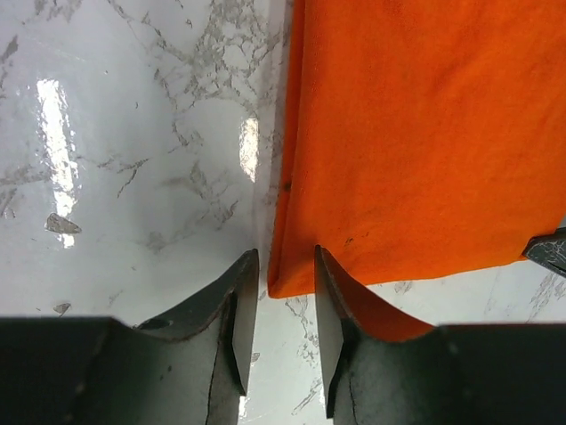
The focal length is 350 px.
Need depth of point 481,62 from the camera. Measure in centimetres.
14.8 cm
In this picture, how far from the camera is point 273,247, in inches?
6.0 in
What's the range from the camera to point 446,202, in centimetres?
17.1 cm
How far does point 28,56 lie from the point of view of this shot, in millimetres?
101 mm
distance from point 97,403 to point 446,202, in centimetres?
17.1 cm
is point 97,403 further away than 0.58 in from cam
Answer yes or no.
yes
